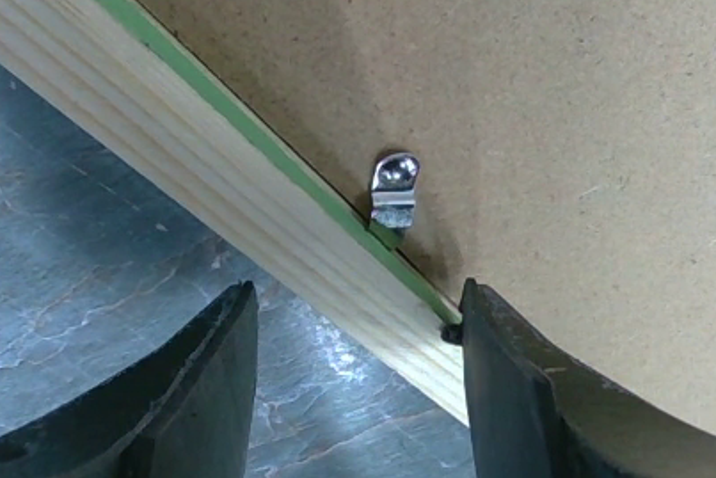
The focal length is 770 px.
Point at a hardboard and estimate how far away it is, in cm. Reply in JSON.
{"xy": [704, 4], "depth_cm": 12.7}
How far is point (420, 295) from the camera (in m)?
0.15
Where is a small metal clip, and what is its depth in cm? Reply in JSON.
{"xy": [397, 173], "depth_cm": 13.7}
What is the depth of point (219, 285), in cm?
15.6
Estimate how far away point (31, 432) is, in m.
0.08
